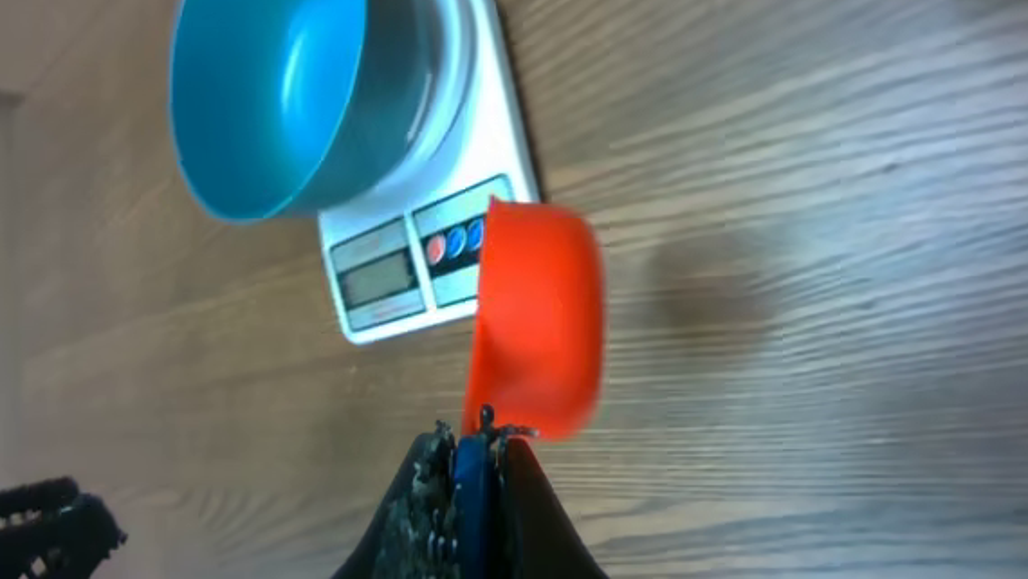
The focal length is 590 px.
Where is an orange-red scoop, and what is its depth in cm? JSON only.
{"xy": [536, 365], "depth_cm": 12.8}
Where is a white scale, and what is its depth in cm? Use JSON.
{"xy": [404, 233], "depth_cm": 32.9}
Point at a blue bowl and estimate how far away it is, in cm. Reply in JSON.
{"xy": [300, 71], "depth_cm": 35.5}
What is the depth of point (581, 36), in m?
0.292
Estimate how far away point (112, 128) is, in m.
0.633
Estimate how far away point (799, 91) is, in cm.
23.2
